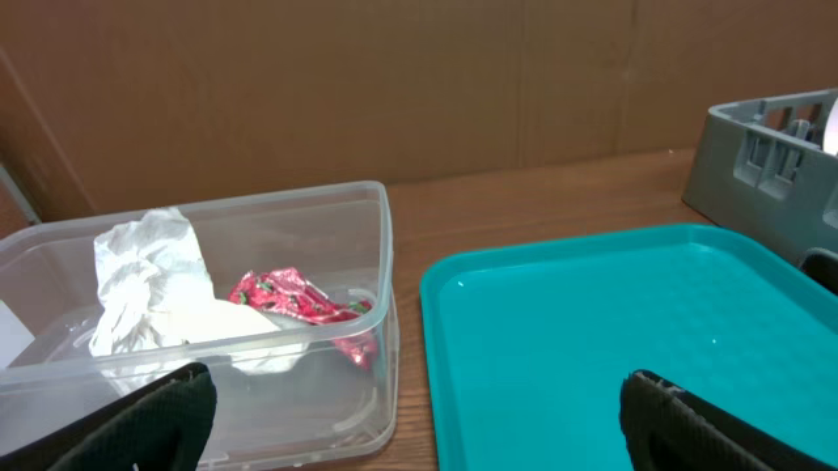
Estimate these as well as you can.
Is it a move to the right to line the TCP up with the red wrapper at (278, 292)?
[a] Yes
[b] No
[b]
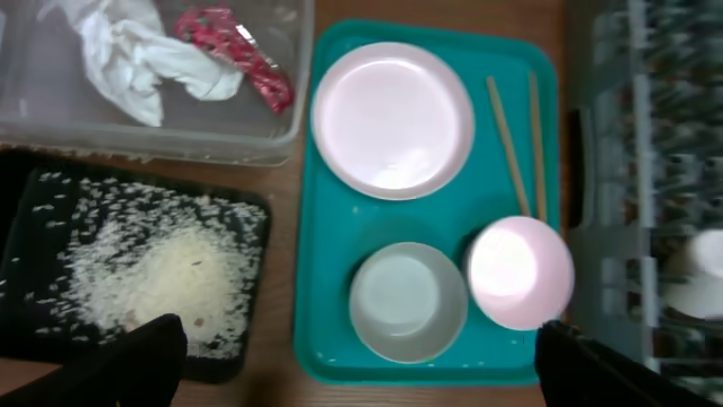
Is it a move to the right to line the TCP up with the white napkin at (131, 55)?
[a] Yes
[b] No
[b]
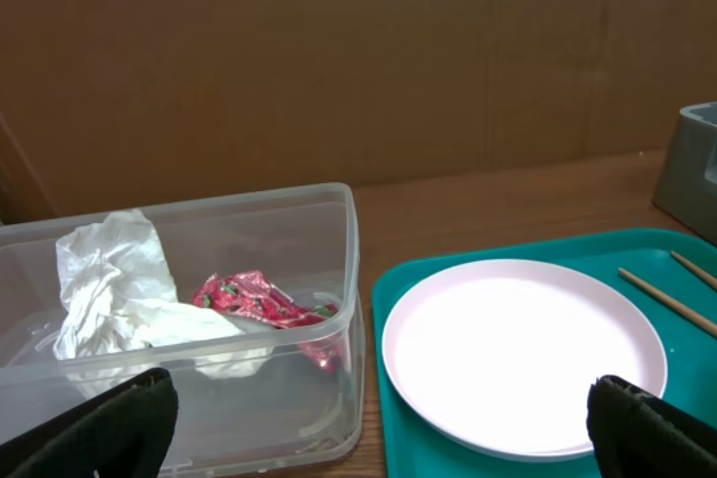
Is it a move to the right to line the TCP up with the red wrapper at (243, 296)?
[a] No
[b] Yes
[a]
